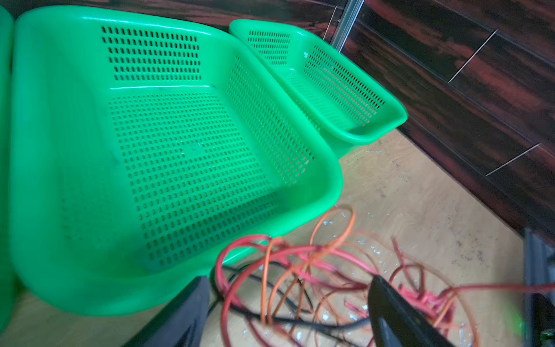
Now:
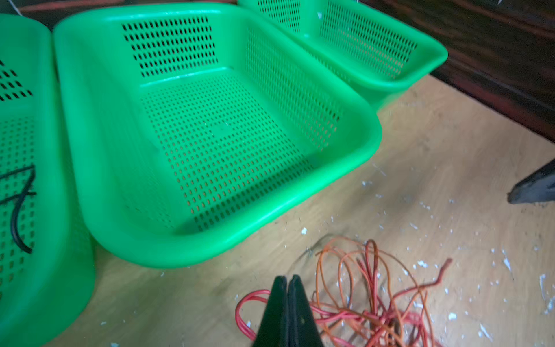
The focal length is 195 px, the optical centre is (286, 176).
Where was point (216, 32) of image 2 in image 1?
[203, 52]
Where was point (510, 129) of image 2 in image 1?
[451, 186]
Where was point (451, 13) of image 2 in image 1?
[414, 79]
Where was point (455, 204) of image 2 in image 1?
[401, 251]
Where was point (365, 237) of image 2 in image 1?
[319, 278]
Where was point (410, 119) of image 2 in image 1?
[373, 166]
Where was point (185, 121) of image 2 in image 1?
[155, 135]
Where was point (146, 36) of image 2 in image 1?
[127, 42]
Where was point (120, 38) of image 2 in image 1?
[97, 39]
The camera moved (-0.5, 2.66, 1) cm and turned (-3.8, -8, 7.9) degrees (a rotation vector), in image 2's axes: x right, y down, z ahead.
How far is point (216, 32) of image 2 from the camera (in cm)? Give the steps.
Same point in image 1: (203, 52)
Lens distortion: small, but non-square pixels can throw off triangulation
Estimated depth ≈ 34.8 cm
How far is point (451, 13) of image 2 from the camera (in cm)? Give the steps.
Same point in image 1: (414, 79)
Lens distortion: small, but non-square pixels can throw off triangulation
Estimated depth ≈ 47.6 cm
